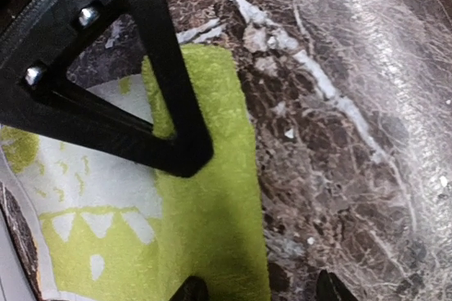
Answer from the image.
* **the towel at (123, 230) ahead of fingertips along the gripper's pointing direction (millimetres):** 28
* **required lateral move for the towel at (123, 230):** left
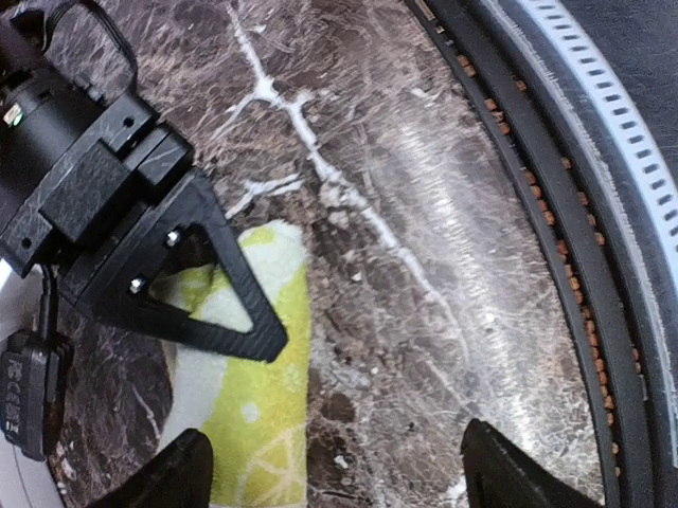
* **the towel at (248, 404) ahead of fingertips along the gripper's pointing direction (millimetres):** 31
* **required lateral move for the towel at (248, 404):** left
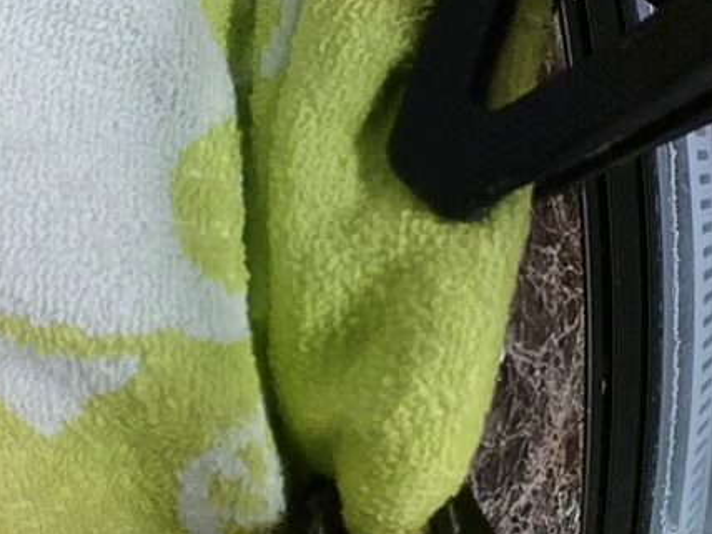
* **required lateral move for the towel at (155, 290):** left
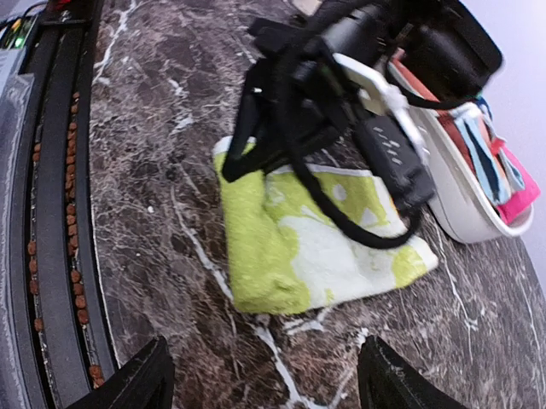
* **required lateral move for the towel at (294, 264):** right
